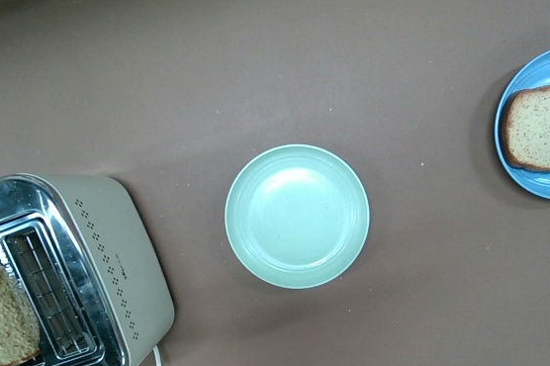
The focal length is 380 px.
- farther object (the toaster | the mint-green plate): mint-green plate
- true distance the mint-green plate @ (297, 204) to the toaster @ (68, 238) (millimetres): 289
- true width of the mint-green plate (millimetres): 199
